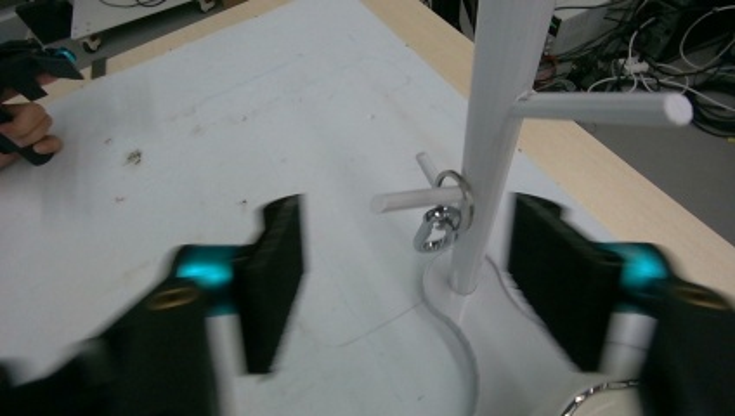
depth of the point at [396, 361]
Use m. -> 0.261 meters.
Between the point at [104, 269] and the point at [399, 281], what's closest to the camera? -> The point at [399, 281].
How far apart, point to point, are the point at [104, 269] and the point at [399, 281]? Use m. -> 0.265 meters.
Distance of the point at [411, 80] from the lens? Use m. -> 0.416 meters.
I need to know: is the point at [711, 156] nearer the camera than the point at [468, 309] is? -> Nope.
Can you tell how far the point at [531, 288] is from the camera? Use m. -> 0.091 meters.
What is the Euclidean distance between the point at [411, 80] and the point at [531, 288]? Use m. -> 0.363 meters.
